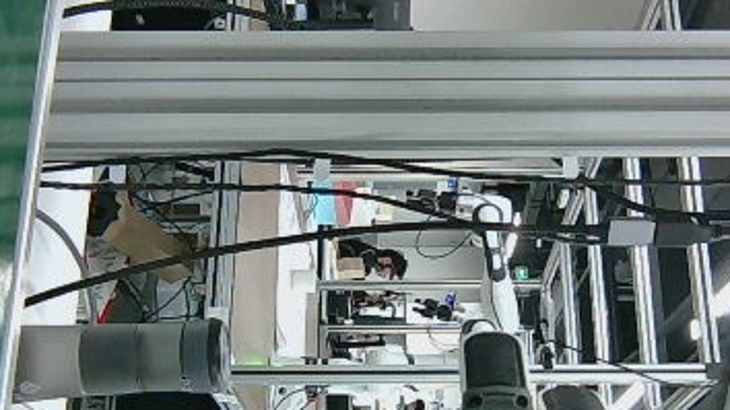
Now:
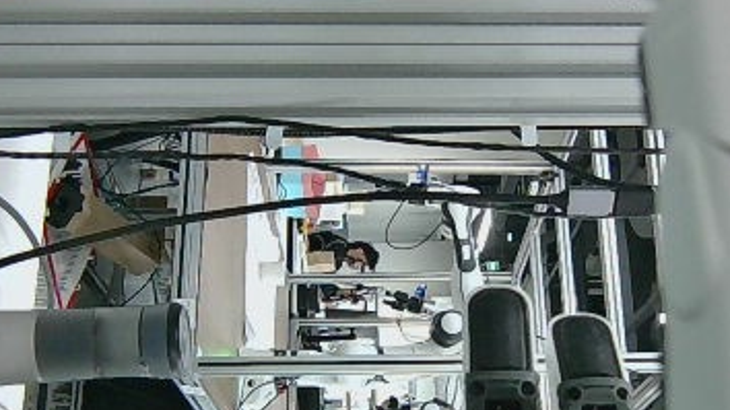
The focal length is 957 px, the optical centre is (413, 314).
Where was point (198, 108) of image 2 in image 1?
[249, 141]
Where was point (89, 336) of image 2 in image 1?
[132, 352]
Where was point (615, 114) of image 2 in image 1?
[656, 146]
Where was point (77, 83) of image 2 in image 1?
[133, 118]
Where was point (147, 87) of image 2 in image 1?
[200, 122]
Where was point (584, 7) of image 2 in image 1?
[627, 41]
